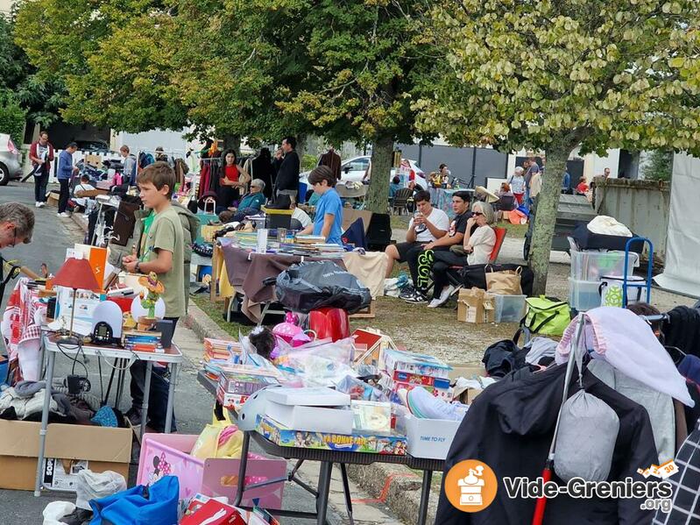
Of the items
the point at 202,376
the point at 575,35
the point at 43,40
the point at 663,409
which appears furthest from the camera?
the point at 43,40

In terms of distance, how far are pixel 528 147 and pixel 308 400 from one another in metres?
14.5

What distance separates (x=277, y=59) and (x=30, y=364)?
43.5 ft

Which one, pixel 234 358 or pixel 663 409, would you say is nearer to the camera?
pixel 663 409

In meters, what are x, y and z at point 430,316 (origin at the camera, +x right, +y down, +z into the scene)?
(1.01, 0.68, 13.90)

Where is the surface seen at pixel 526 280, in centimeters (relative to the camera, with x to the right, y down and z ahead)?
(237, 25, 1488)

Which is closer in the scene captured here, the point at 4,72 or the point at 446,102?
the point at 446,102

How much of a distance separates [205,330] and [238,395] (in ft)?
22.8

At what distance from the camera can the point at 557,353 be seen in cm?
427

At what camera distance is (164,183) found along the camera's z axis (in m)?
7.30

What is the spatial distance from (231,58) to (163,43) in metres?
9.87

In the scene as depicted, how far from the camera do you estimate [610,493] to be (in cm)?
402

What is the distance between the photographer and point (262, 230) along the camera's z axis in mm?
12243

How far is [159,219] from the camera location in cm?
727

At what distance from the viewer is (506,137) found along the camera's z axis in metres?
17.6

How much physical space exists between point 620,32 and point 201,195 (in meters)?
13.3

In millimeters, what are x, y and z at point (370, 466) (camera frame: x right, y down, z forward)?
(139, 1406, 7625)

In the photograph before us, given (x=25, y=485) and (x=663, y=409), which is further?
(x=25, y=485)

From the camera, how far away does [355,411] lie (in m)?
5.11

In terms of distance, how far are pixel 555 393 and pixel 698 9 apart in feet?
36.4

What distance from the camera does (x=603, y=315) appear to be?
4160 mm

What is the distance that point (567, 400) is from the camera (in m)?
4.02

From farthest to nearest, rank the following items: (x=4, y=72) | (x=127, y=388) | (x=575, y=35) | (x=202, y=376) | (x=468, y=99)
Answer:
(x=4, y=72), (x=468, y=99), (x=575, y=35), (x=127, y=388), (x=202, y=376)
